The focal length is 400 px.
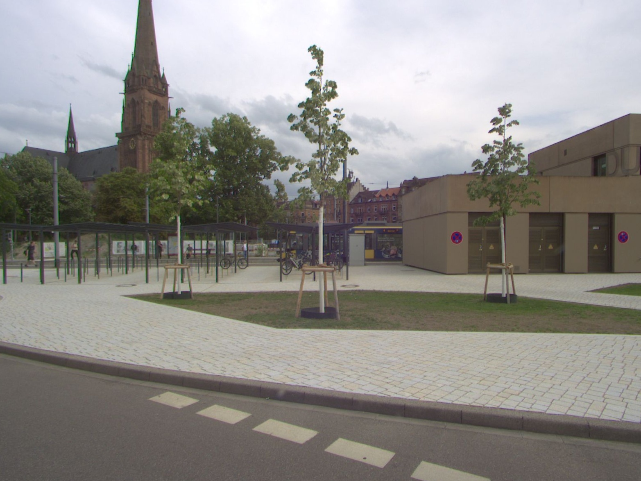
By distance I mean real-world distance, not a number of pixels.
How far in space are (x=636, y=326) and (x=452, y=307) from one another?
4.30m

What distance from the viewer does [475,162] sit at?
12.2 meters

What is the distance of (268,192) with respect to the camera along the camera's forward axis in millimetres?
64310

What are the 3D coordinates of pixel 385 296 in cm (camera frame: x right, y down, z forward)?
(228, 191, 1408)

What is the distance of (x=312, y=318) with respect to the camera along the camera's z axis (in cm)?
882

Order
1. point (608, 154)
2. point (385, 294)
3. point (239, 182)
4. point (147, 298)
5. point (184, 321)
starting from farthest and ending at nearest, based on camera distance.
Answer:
point (239, 182), point (608, 154), point (385, 294), point (147, 298), point (184, 321)

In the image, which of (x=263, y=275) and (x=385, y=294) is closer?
(x=385, y=294)

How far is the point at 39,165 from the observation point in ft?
228

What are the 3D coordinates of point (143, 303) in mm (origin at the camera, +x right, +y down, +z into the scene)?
(-4847, 1666, 11256)

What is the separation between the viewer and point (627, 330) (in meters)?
7.44

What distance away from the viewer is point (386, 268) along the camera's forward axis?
24238mm

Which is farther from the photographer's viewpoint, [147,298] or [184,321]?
[147,298]

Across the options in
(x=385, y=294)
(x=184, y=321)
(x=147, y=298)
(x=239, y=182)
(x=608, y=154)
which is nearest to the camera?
(x=184, y=321)

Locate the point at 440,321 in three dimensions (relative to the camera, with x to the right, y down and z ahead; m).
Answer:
(2.63, 1.70, 8.63)

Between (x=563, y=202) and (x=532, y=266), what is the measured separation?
3.28 meters

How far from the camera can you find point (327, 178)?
9.20 m

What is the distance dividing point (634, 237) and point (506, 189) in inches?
482

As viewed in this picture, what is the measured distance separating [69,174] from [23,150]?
280 inches

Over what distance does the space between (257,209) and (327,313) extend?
174 ft

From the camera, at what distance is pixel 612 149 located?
2003 centimetres

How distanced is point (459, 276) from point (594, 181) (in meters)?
8.09

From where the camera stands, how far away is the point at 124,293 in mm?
14140

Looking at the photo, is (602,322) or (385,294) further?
(385,294)
